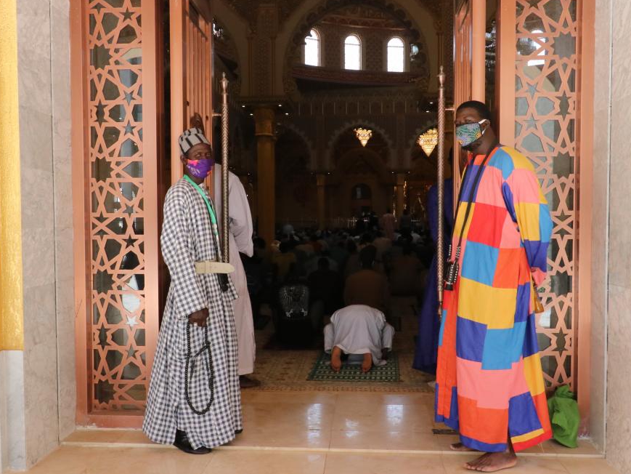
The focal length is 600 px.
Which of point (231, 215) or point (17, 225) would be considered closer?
point (17, 225)

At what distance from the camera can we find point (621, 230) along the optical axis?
264 cm

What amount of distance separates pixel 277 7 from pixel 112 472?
8.95m

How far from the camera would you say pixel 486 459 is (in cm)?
261

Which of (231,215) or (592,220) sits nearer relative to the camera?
(592,220)

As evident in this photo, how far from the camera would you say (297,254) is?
23.8ft

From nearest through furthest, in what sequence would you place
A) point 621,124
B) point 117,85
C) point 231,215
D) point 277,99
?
point 621,124, point 117,85, point 231,215, point 277,99

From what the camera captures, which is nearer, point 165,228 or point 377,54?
point 165,228

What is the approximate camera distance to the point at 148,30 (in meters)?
3.12

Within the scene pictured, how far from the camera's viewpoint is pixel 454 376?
275 cm

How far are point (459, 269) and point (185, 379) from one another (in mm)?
1355

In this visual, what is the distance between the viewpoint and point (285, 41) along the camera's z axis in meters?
10.2

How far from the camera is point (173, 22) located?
10.4ft

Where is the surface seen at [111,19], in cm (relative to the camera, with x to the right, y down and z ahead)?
(-110, -117, 322)

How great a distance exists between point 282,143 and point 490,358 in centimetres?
1695

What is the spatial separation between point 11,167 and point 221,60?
34.8 ft

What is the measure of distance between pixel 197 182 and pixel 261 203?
332 inches

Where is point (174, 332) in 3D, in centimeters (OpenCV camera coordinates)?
(-66, 45, 278)

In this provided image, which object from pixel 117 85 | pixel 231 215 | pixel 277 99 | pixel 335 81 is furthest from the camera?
pixel 335 81

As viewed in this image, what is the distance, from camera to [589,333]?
2986 mm

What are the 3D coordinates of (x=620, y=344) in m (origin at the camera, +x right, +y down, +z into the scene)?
(1.35, 0.47, 2.63)

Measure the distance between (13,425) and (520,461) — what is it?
7.51 ft

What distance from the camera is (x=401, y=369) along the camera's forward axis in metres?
4.50
